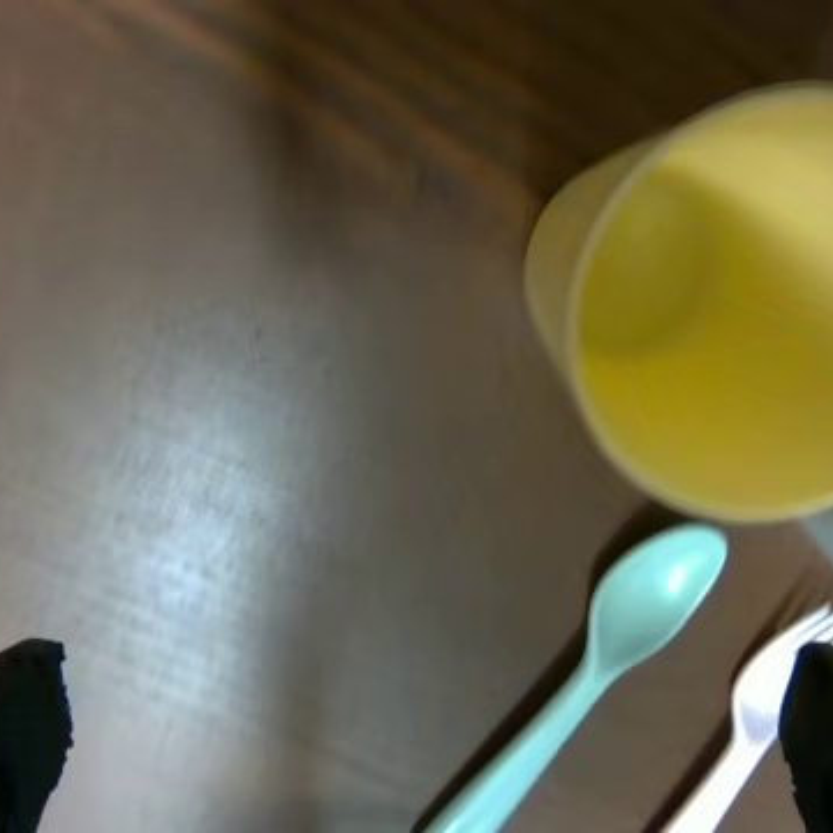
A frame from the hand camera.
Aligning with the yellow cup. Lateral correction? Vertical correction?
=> right: 8.8 cm, up: 2.4 cm
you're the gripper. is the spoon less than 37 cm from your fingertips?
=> yes
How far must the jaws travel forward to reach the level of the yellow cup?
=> around 11.5 cm
